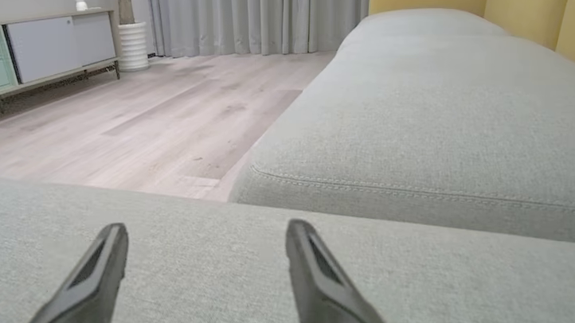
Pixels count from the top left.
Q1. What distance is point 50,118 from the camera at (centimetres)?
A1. about 192.4 cm

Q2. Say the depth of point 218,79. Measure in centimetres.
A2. about 265.2 cm

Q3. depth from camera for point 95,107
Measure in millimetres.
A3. about 2084 mm

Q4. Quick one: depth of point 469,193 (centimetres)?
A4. about 42.8 cm

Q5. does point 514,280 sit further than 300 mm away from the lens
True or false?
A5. false

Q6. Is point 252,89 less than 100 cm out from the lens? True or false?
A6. false

